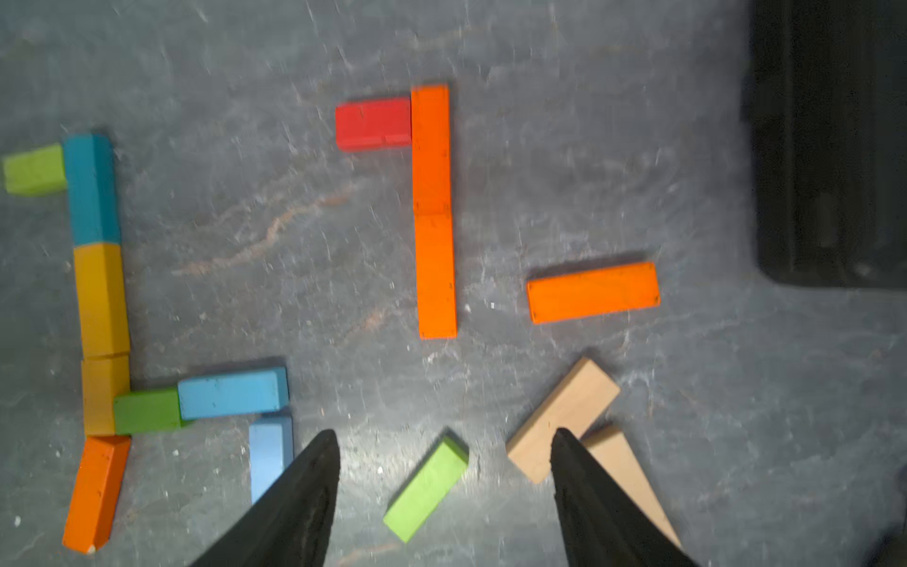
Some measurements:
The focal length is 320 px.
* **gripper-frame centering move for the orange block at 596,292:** Right 10.8cm, down 2.6cm
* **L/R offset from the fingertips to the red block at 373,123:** Left 6.0cm
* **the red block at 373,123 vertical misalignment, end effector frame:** Up 7.6cm
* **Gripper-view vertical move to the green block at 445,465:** Down
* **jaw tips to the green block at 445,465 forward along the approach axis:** 9.2cm
